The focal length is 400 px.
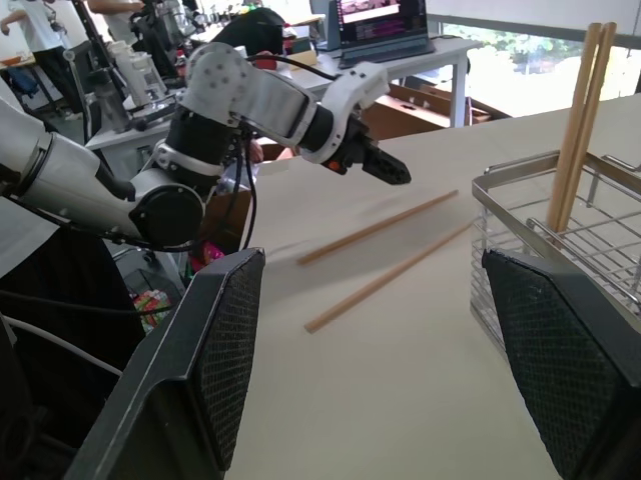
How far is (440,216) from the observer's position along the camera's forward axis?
1.612ft

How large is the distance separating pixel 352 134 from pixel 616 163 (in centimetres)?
24.0

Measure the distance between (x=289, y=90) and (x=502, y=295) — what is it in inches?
12.61

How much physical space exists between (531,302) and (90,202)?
35.7 cm

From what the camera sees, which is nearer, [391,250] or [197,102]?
[197,102]

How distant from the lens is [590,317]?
6.5 cm

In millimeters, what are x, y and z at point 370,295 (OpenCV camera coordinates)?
(56, 57, 404)

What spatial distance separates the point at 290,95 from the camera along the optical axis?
1.207ft

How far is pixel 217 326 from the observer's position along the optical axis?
0.07 meters

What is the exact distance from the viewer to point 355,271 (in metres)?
0.44

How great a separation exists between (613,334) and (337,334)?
1.048 feet

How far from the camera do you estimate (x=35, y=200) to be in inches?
12.70

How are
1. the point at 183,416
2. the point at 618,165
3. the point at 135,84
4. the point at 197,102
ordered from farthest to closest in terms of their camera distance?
the point at 135,84 > the point at 197,102 > the point at 618,165 > the point at 183,416

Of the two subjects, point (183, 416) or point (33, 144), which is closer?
point (183, 416)

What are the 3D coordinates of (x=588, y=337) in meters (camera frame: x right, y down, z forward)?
(0.043, 0.016, 0.062)

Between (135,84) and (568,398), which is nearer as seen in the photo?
(568,398)

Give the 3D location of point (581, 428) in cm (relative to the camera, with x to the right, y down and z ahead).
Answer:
(4.3, 3.1, 6.3)

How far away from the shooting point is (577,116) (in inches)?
10.53

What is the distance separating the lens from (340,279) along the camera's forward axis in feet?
1.43

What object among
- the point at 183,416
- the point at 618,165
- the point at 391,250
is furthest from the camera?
the point at 391,250

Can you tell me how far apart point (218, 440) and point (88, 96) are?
1.39m

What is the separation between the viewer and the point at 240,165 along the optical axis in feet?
1.40

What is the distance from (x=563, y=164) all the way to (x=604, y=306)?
248 millimetres
